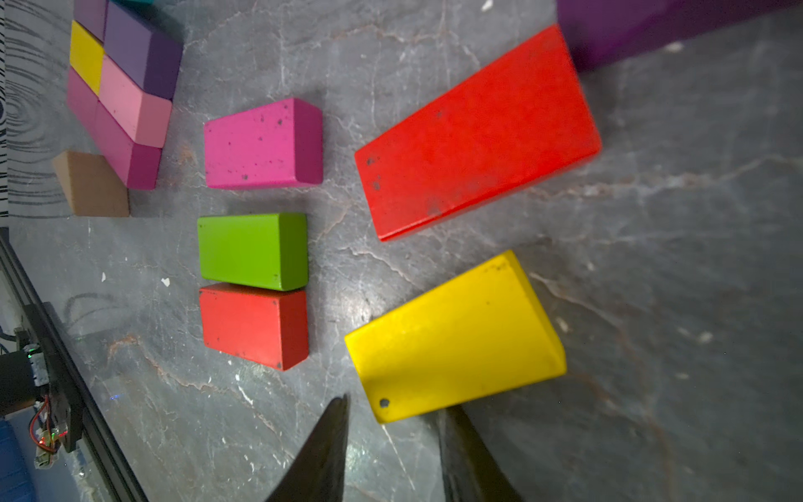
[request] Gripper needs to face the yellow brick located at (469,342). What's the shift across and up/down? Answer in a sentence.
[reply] I'd say 0.8 in right and 1.3 in up.
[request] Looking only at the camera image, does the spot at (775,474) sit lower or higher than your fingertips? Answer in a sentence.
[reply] The spot at (775,474) is lower in the camera image.
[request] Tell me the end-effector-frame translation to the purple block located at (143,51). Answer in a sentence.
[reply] Move 5.4 in left, 4.3 in up and 4.7 in forward.
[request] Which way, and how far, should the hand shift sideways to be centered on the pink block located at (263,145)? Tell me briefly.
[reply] Approximately 2.0 in left.
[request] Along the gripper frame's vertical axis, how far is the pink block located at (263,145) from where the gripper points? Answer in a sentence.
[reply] In the gripper frame, the vertical correction needed to align with the pink block located at (263,145) is 2.9 in up.
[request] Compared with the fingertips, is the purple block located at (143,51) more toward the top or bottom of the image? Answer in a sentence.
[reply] The purple block located at (143,51) is nearer the top of the image than the fingertips.
